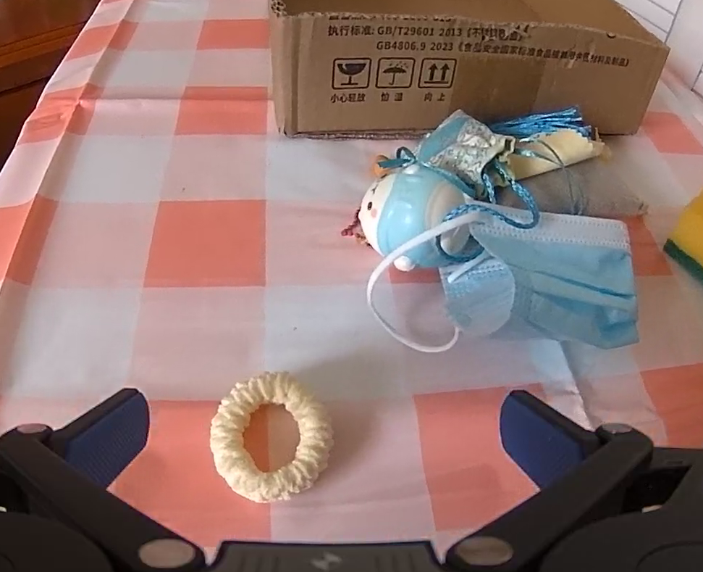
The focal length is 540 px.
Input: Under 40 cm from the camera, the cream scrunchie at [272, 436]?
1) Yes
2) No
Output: 1
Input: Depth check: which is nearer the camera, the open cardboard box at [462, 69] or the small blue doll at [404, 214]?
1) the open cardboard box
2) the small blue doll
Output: 2
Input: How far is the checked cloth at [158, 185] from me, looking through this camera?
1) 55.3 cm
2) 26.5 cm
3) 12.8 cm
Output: 2
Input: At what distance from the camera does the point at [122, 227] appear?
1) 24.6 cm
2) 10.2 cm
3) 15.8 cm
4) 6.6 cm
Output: 1
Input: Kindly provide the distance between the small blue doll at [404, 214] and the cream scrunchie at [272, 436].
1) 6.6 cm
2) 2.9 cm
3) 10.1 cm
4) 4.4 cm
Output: 3
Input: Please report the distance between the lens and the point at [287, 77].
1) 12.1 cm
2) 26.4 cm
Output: 2
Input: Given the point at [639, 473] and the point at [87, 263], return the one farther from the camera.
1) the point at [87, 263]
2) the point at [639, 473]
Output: 1
